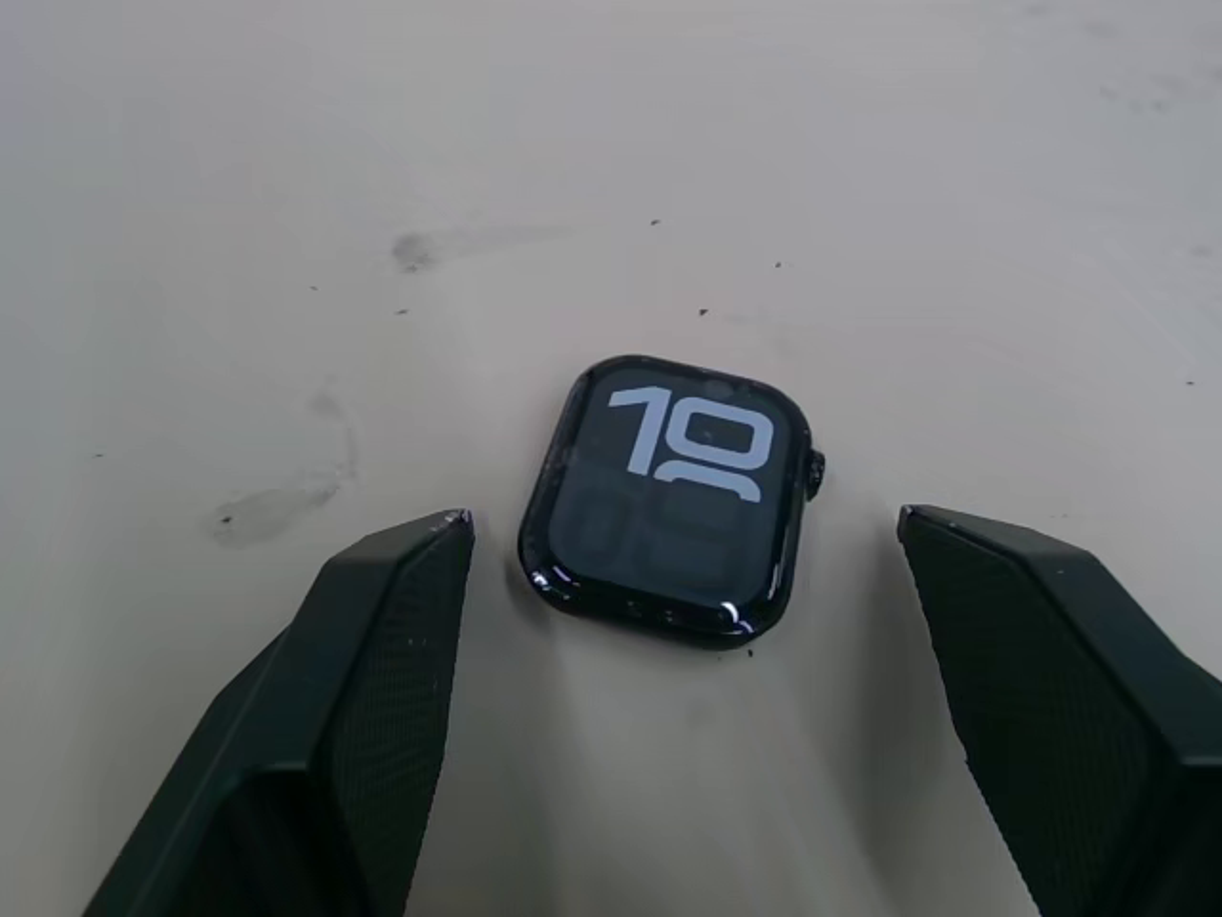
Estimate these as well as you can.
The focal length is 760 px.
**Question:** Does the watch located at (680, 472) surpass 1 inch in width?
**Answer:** Yes

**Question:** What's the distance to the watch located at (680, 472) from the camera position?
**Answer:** About 4.2 inches

